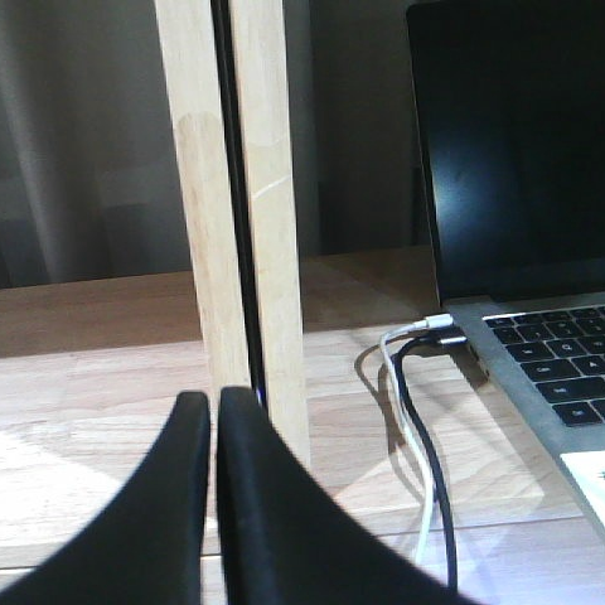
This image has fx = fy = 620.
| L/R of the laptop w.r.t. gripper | Right |
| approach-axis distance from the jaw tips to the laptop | 0.356 m |
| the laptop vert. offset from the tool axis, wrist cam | Up: 0.037 m |
